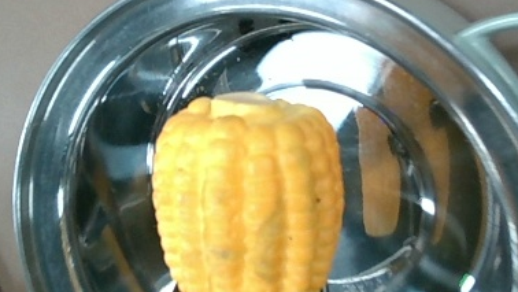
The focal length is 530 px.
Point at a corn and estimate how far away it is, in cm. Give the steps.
Pixel: (247, 163)
Endpoints: (166, 263), (330, 263)
Apparent size = 330 - 166 = 164 px
True size ≈ 4.0 cm
Distance = focal length · true size / apparent size = 530 · 4.0 / 164 = 12.9 cm
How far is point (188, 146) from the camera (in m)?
0.12
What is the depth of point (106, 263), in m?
0.27
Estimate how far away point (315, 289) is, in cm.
13.3
